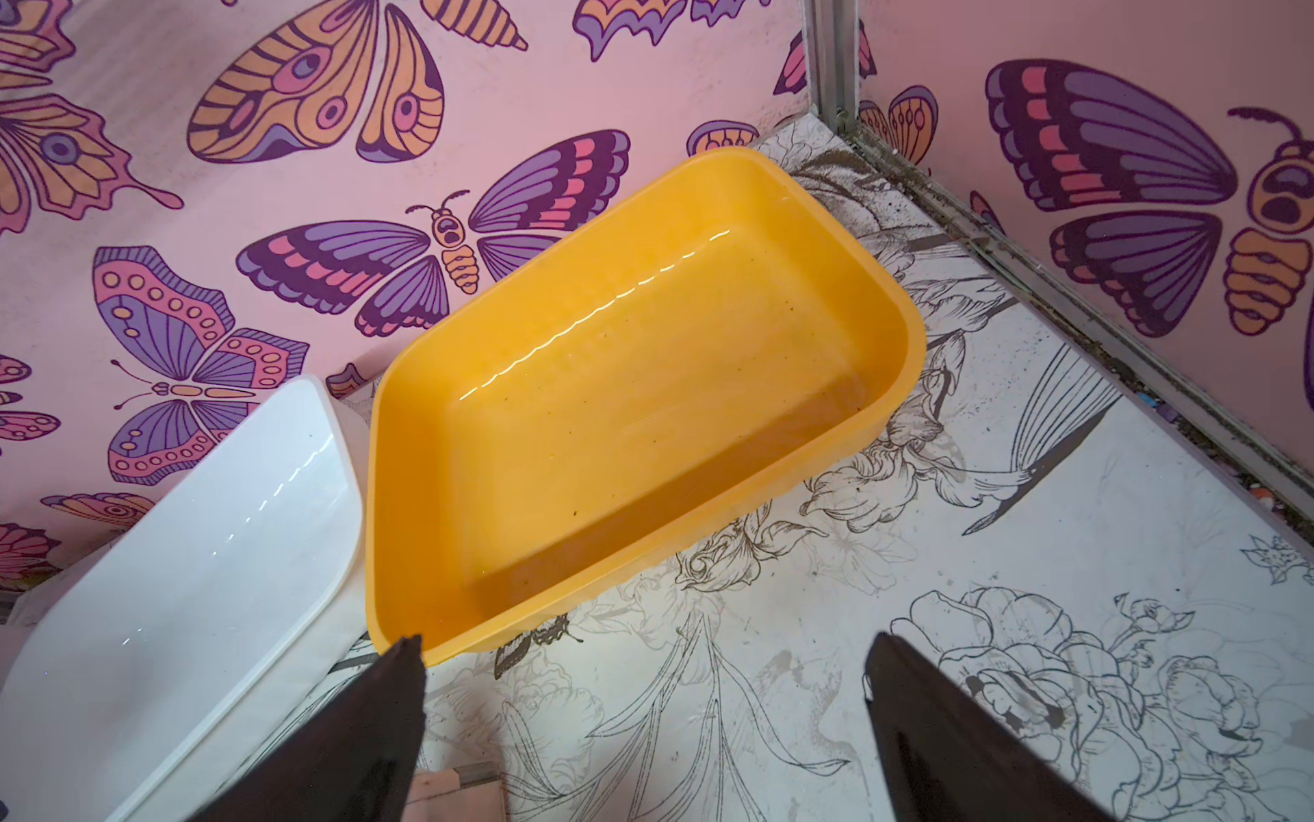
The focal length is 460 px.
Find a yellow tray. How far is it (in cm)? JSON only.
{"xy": [700, 349], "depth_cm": 35.7}
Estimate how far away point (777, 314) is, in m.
0.347
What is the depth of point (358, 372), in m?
0.546
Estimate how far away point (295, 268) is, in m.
0.444
